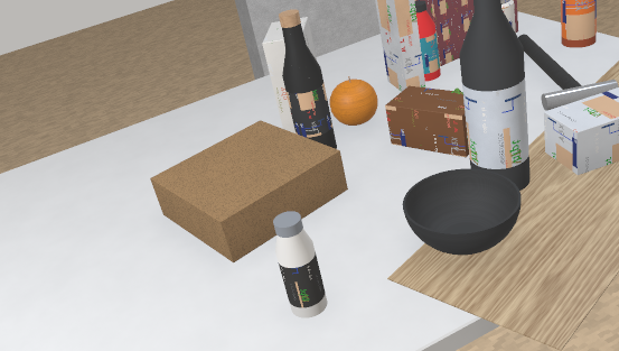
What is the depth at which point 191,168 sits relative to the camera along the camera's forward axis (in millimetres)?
985

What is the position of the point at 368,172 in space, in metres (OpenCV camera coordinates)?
(0.088, -0.005, 1.006)

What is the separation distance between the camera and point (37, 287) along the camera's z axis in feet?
3.022

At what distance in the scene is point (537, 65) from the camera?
120.5 cm

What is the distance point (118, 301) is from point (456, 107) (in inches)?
21.03

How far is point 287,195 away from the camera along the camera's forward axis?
0.904 metres

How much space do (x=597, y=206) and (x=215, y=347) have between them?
48.3cm

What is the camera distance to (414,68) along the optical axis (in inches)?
46.46

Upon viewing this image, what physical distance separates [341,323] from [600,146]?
417 mm

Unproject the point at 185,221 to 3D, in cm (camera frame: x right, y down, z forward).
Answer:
(-17.4, 6.4, 95.2)

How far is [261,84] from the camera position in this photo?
139.3 centimetres

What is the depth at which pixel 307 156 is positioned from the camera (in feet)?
3.105

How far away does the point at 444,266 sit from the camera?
2.585 feet

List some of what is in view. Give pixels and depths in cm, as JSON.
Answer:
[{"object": "bottle", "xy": [305, 84], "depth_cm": 100.9}]
